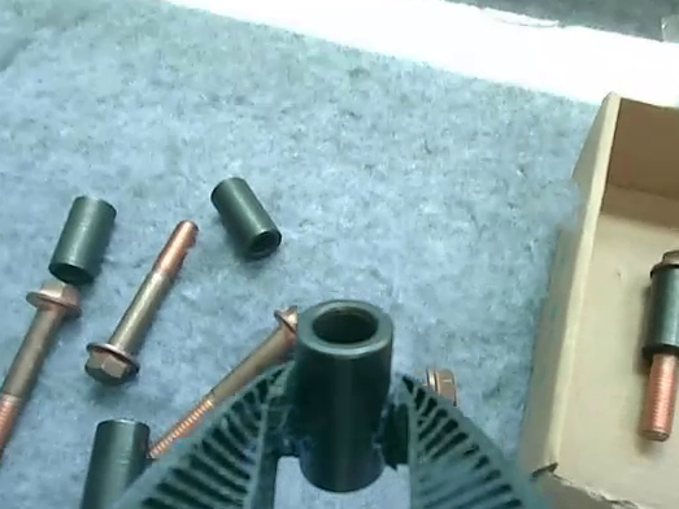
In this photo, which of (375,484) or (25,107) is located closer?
(375,484)

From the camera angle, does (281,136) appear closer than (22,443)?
No

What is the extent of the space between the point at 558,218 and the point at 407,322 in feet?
0.283

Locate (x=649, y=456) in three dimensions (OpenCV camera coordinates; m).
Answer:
(0.111, 0.072, 0.201)

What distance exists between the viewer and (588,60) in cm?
31.2

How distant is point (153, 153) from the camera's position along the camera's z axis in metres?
0.291

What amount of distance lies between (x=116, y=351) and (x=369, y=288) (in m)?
0.100

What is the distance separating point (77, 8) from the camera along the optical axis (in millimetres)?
352

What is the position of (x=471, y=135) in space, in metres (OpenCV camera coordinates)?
(0.066, -0.059, 0.288)

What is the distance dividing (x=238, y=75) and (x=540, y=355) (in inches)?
8.37

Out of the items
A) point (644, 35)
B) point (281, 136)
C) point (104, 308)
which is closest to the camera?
point (104, 308)

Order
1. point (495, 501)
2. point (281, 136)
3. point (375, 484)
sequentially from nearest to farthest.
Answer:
point (495, 501)
point (375, 484)
point (281, 136)

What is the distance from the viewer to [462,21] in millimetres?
334

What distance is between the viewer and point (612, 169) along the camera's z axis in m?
0.258

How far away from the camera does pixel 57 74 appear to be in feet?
1.058

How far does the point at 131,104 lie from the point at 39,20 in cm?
9.5

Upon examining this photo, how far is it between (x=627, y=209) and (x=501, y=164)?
6.0 centimetres

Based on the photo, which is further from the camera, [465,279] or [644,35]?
[644,35]

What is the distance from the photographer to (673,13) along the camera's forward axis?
33.0cm

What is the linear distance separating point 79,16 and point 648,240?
32.6 centimetres

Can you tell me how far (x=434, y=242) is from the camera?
0.255 m

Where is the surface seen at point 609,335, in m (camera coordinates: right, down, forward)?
(0.107, 0.032, 0.226)

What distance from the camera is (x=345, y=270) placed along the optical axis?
0.251 m
